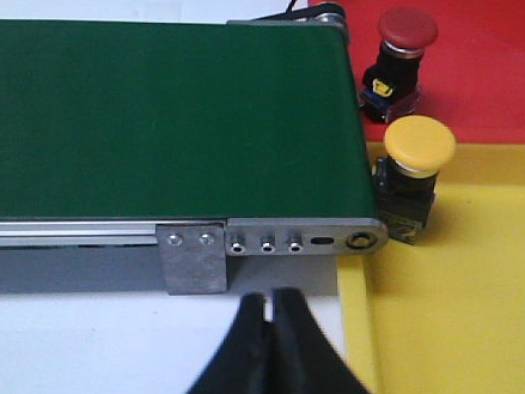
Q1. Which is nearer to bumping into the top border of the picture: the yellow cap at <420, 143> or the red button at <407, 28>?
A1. the red button

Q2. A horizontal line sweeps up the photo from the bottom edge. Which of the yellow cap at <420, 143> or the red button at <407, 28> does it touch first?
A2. the yellow cap

